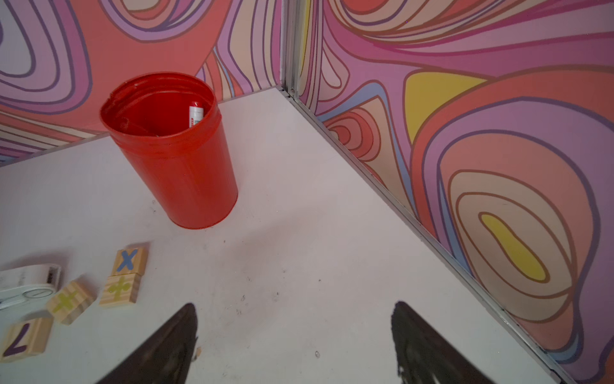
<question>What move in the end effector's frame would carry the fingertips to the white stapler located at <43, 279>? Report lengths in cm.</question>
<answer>Left: 27.8 cm, then down: 9.6 cm, then forward: 10.5 cm.</answer>
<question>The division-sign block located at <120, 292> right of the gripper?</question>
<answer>No.</answer>
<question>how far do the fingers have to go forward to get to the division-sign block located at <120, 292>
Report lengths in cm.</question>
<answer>~10.5 cm.</answer>
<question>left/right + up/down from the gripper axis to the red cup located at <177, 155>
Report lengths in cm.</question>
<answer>Left: 11.1 cm, then up: 2.7 cm.</answer>
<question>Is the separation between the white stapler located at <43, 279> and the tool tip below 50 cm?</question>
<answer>Yes.</answer>
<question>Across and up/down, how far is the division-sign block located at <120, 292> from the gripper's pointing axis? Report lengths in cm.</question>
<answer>Left: 20.1 cm, then down: 11.6 cm.</answer>
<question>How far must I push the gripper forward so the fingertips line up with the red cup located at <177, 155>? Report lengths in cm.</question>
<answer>~12.8 cm.</answer>
